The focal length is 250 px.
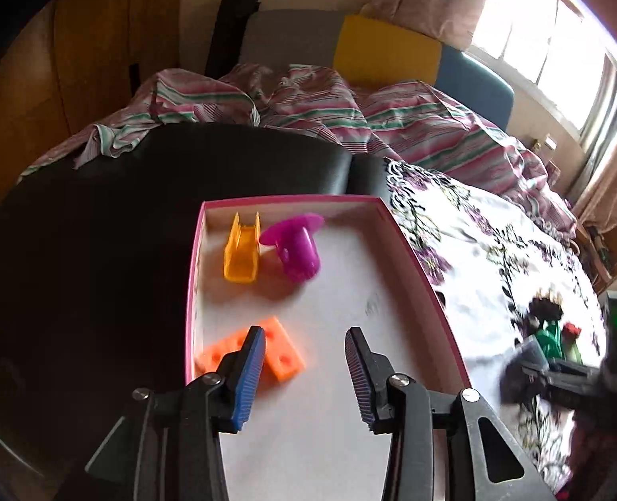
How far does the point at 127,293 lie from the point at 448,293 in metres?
0.32

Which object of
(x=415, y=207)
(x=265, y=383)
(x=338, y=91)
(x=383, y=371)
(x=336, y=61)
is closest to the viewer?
(x=383, y=371)

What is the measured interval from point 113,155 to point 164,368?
1.364ft

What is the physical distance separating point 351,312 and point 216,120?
516 millimetres

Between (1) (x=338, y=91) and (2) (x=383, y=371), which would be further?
(1) (x=338, y=91)

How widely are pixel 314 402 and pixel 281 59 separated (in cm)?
99.9

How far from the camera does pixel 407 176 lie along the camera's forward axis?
371 mm

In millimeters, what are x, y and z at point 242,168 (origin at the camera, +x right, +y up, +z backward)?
(-92, 117, -324)

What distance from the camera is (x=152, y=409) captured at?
0.177ft

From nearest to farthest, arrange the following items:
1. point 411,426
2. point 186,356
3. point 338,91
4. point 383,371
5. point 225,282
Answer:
point 411,426 → point 383,371 → point 186,356 → point 225,282 → point 338,91

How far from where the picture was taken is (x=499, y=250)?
30.7 centimetres

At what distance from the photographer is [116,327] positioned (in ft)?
0.51

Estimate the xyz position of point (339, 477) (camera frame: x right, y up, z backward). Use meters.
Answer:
(0.022, -0.149, -0.108)

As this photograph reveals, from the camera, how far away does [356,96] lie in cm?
62.3

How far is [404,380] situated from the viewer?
0.237ft

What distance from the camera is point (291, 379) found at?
153 mm

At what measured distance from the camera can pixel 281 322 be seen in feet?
0.59

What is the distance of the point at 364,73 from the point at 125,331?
0.95 meters

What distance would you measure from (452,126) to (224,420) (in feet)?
2.36

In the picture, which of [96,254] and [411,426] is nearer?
[411,426]

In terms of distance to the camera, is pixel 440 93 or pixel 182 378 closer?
pixel 182 378

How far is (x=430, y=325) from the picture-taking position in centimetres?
18.3

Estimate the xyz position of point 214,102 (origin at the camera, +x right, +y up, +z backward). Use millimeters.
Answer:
(-221, 361, -478)
